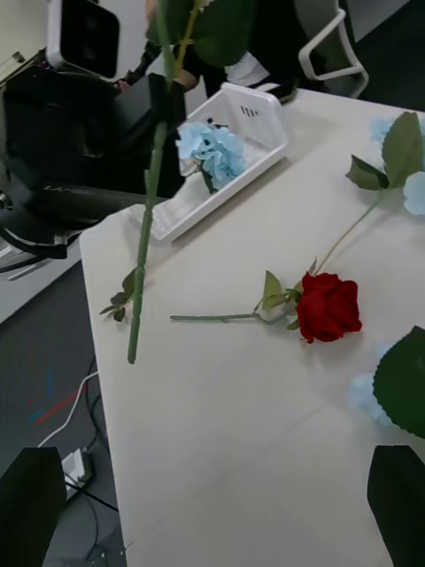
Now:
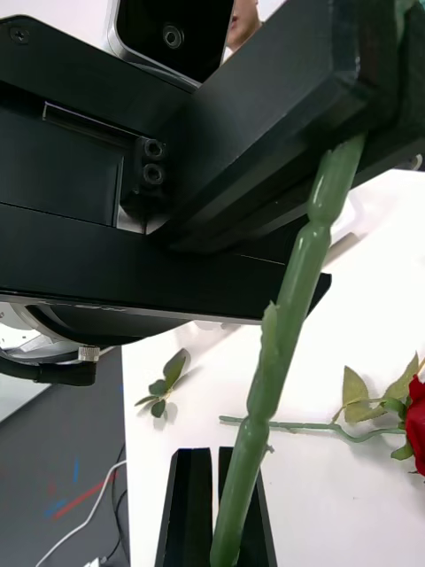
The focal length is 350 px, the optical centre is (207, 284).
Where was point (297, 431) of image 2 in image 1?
[229, 321]
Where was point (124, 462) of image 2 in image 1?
[95, 374]
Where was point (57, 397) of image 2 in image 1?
[22, 322]
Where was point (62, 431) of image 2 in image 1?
[32, 353]
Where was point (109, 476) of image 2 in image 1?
[82, 385]
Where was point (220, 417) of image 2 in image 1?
[170, 317]
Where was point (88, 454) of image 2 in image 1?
[60, 369]
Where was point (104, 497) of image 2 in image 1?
[80, 402]
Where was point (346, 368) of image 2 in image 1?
[267, 272]
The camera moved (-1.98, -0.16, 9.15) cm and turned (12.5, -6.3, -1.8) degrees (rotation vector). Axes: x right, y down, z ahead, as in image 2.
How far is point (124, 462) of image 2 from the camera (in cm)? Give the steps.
Same point in image 1: (95, 374)
Lens distortion: small
With the camera's turn undone = (95, 374) rotated by (-12.5, 6.3, 1.8) degrees = (125, 454)
Disparity in y = 454 - 462 = -8 px, too small to triangulate
Estimated depth ~ 162.0 cm
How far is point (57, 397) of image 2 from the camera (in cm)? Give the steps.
Same point in image 1: (22, 322)
Lens distortion: small
With the camera's turn undone = (22, 322) rotated by (-12.5, 6.3, 1.8) degrees = (59, 393)
Disparity in y = 393 - 397 = -4 px, too small to triangulate
Estimated depth ~ 250.4 cm
